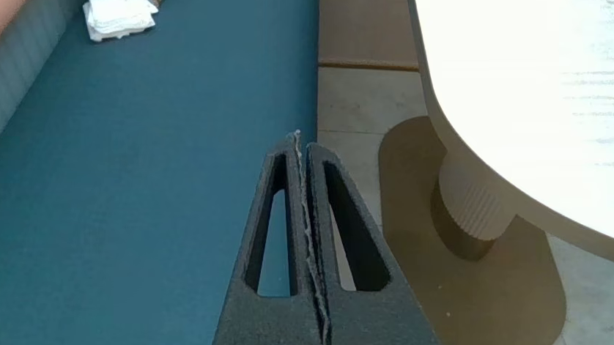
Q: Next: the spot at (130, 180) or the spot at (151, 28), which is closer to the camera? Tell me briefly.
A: The spot at (130, 180), I think.
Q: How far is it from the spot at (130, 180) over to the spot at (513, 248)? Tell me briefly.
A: That's roughly 97.7 centimeters.
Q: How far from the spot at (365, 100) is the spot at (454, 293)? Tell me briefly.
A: Looks like 70.5 centimeters.
